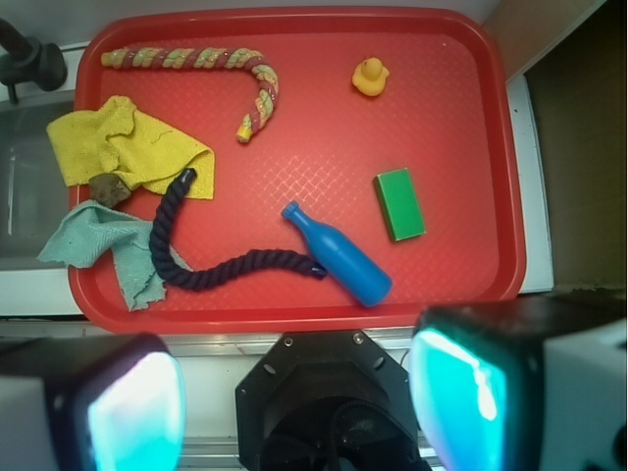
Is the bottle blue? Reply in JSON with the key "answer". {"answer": "yes"}
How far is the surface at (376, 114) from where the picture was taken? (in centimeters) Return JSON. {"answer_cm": 31.3}
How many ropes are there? There are two ropes.
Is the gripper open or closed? The gripper is open.
